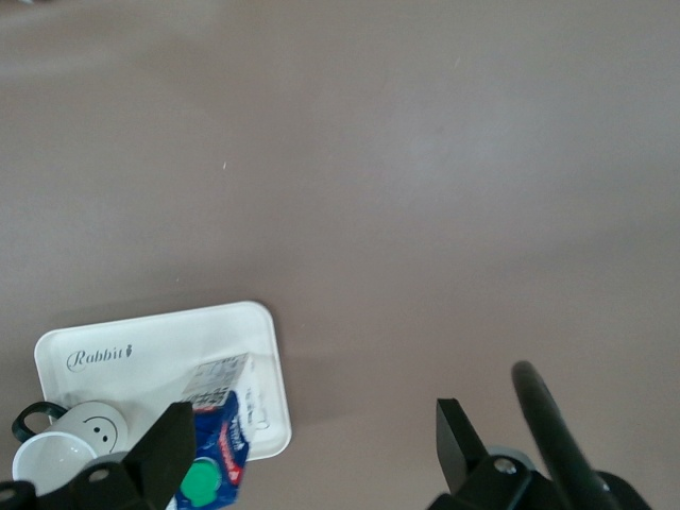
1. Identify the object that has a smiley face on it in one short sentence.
It is a white mug with a dark handle.
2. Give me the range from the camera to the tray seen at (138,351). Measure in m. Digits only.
0.539
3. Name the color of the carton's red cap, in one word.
Green
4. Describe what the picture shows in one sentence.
A white tray holding a smiley-face mug and a blue and white carton sits on a plain grey-brown surface, with black gripper parts at the bottom edge.
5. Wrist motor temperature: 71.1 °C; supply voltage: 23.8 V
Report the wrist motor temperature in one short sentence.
The wrist motor temperature is 71.1 °C.
